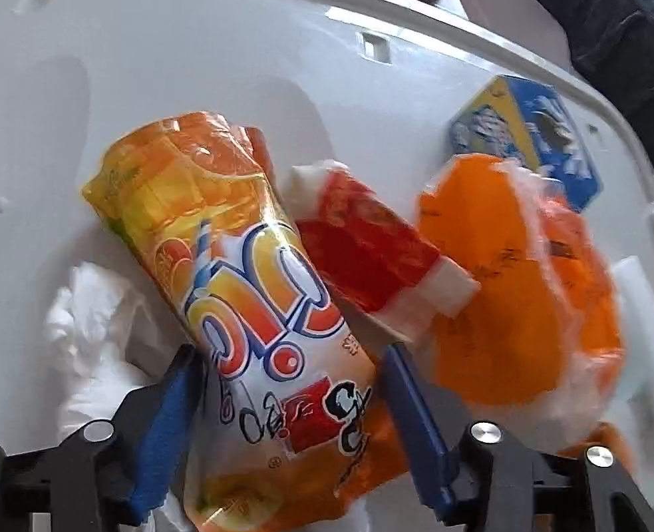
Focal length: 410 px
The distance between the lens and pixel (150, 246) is 11cm.
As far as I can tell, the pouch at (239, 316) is 10cm from the camera.
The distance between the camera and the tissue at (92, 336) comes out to 11cm.
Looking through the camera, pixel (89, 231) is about 14cm away.
